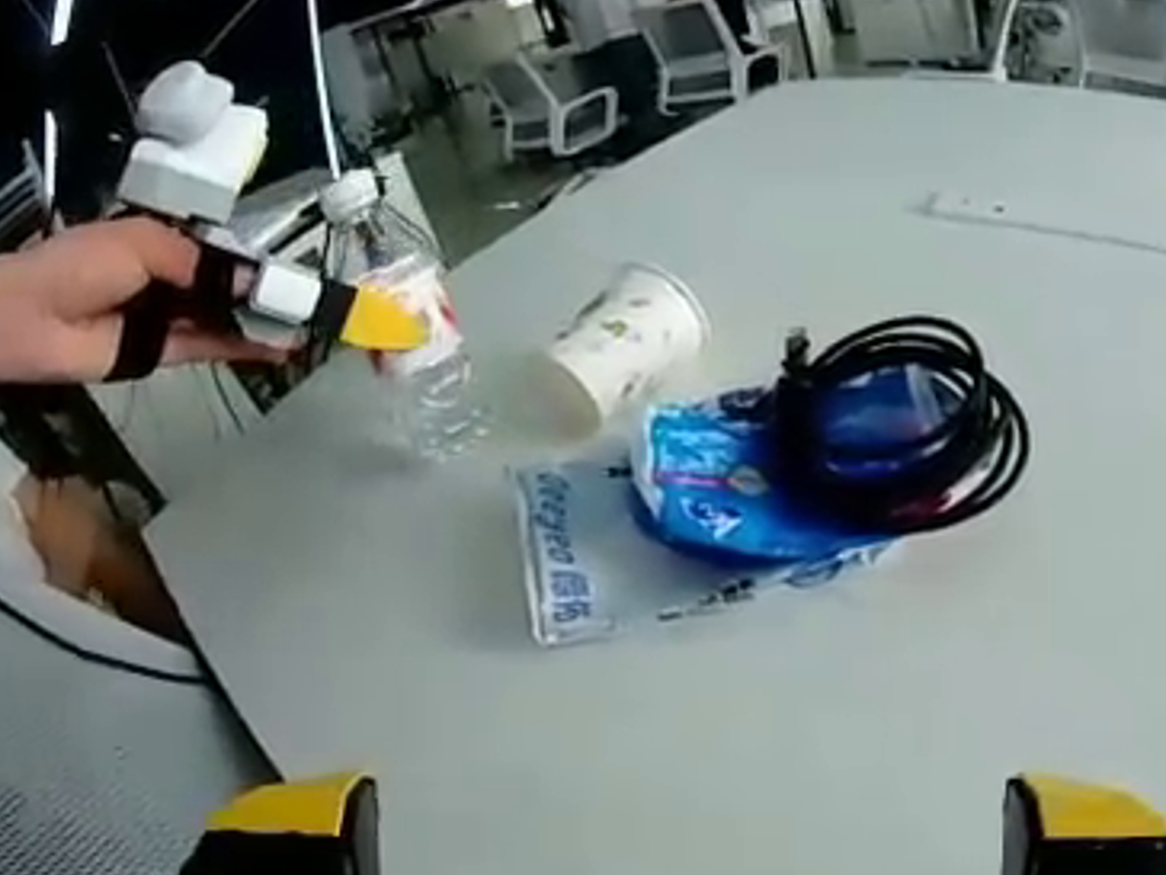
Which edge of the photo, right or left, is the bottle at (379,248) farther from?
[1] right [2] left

1

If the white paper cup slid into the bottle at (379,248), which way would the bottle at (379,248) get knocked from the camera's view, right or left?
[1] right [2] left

2

